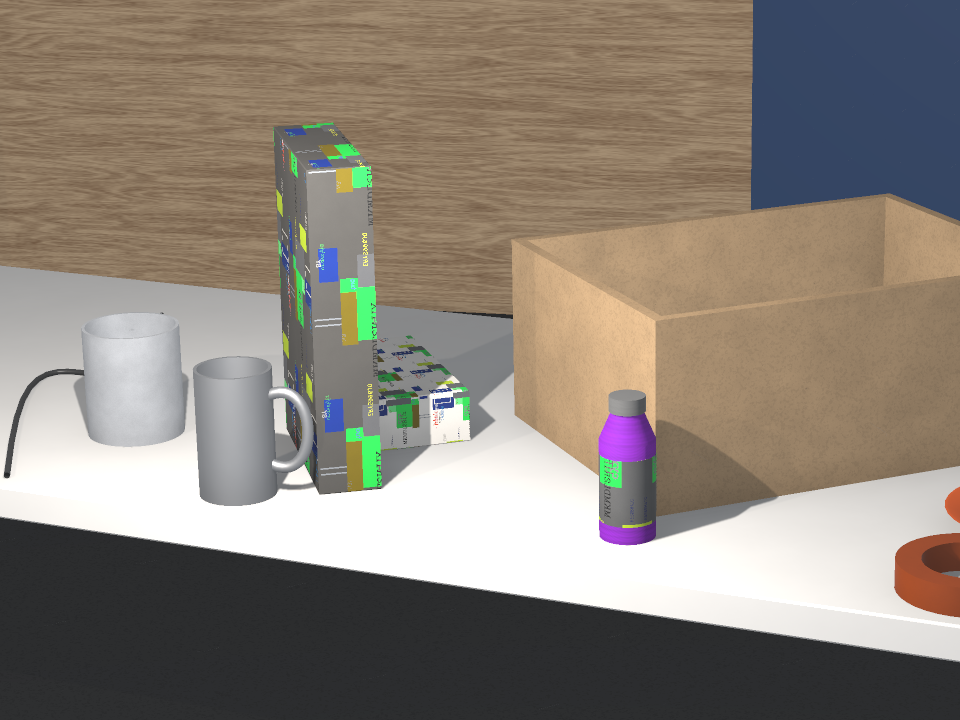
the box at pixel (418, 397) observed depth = 2.29 m
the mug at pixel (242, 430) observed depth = 2.15 m
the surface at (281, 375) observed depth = 2.52 m
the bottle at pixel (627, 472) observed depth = 2.04 m
